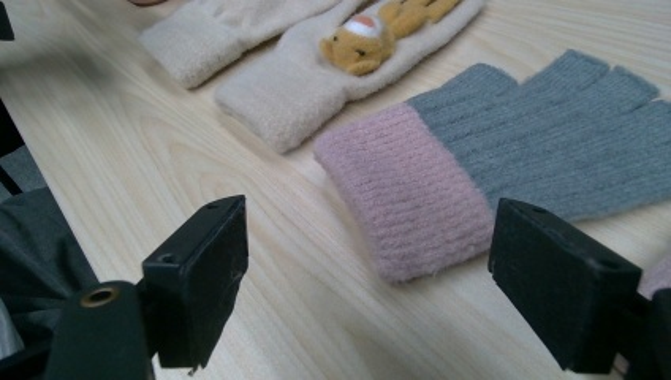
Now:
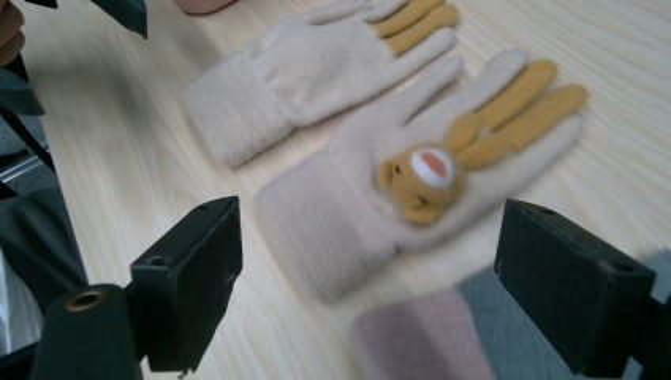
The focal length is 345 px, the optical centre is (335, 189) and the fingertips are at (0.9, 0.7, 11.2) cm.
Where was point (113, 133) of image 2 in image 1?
[75, 93]
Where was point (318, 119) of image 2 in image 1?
[264, 38]
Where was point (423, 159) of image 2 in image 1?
[354, 20]
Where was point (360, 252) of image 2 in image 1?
[312, 99]
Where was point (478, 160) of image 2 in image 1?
[404, 26]
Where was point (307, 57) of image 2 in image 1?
out of view
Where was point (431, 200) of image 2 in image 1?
[367, 50]
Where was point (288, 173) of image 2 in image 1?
[242, 70]
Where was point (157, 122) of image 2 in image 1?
[119, 78]
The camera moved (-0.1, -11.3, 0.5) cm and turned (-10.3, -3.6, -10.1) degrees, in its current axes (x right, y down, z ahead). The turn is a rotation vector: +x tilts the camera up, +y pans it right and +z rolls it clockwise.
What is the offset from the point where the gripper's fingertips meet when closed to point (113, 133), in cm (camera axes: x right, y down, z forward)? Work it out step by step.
Same point in image 1: (75, 93)
Lens distortion: small
Without the rotation = (75, 93) rotated by (10.3, 3.6, 10.1) degrees = (115, -17)
Parallax in y = -17 - 133 = -150 px
Pixels from centre = -17 - 189 = -206 px
Depth = (focal length · move down - pixels from centre · move ahead) / parallax = (345 · (-11.3) - (-206) · 0.5) / (-150) = (-3898.5 - (-103)) / (-150) = -3795.5 / (-150) = 25.3 cm
Right of the camera ≈ -16.4 cm
Down from the camera ≈ -4.2 cm
Offset = (right, down, depth) - fingertips = (-16.4, -4.2, 25.3) - (0.9, 0.7, 11.2) = (-17.3, -4.9, 14.1) cm
If I closed now, would that point be between the fingertips? no
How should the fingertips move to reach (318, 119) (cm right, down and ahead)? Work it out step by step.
Same point in image 1: (264, 38)
Lens distortion: small
Without the rotation = (264, 38) rotated by (10.3, 3.6, 10.1) degrees = (316, -51)
Parallax in y = -51 - 119 = -170 px
Pixels from centre = -51 - 189 = -240 px
Depth = (focal length · move down - pixels from centre · move ahead) / parallax = (345 · (-11.3) - (-240) · 0.5) / (-170) = (-3898.5 - (-120)) / (-170) = -3778.5 / (-170) = 22.2 cm
Right of the camera = (x - centre x) · depth / focal length = (318 - 335) · 22.2 / 345 = -1.1 cm
Down from the camera = (y - centre y) · depth / focal length = (119 - 189) · 22.2 / 345 = -4.5 cm
Offset = (right, down, depth) - fingertips = (-1.1, -4.5, 22.2) - (0.9, 0.7, 11.2) = (-2.0, -5.2, 11.0) cm
If I closed now, would that point be between the fingertips? no
